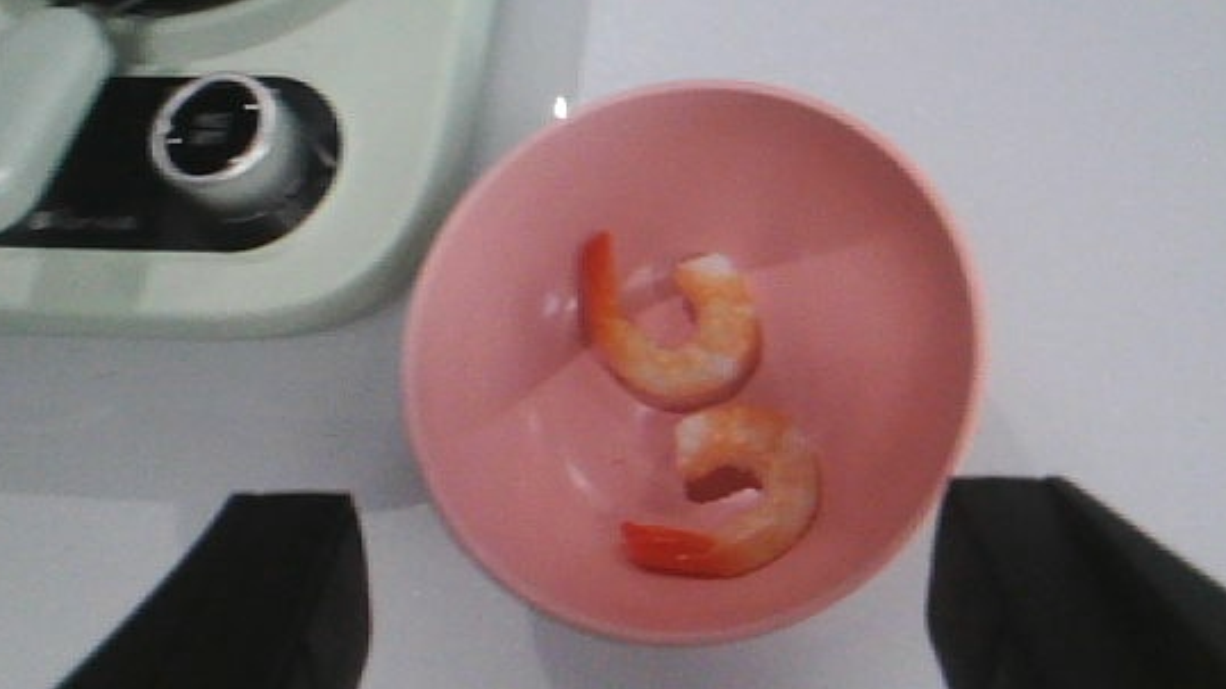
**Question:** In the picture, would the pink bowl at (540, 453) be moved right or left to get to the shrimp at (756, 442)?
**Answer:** right

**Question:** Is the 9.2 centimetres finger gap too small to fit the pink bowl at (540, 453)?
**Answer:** yep

